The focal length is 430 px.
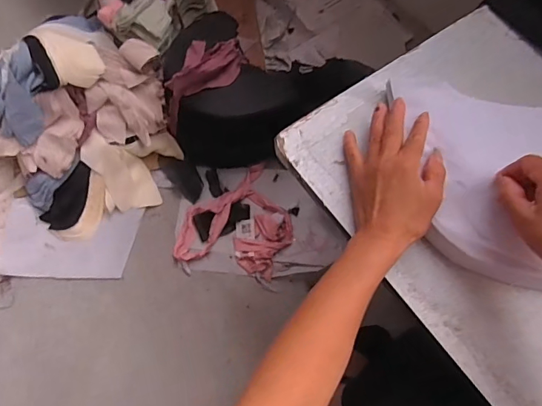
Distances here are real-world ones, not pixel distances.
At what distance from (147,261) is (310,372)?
60.5 cm

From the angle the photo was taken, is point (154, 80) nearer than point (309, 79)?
Yes

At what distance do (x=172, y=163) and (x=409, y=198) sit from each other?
64.4 cm

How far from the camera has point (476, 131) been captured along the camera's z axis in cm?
45.4

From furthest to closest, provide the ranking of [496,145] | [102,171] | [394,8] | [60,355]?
[394,8] > [102,171] > [60,355] > [496,145]

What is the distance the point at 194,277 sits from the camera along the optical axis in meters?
0.852

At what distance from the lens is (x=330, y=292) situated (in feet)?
1.228

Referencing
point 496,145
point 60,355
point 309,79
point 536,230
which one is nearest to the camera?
point 536,230

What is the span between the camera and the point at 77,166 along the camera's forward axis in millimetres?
861

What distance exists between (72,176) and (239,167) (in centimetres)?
34.8

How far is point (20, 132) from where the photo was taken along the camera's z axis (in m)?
0.833

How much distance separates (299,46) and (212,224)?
512 mm

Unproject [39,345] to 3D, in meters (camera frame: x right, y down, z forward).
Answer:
(-0.445, 0.273, 0.787)

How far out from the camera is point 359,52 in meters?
1.045

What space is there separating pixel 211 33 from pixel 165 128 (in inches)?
8.56

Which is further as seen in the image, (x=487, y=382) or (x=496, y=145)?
(x=496, y=145)

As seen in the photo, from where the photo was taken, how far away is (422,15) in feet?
3.638

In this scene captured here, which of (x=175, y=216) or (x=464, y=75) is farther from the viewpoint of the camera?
(x=175, y=216)

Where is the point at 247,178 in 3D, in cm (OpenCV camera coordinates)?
(-5.2, -5.3, 92.9)

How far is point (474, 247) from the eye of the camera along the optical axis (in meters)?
0.417

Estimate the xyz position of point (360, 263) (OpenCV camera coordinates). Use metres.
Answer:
(0.079, 0.055, 0.391)

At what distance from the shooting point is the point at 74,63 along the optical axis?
81.0 cm

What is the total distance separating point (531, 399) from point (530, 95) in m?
0.334
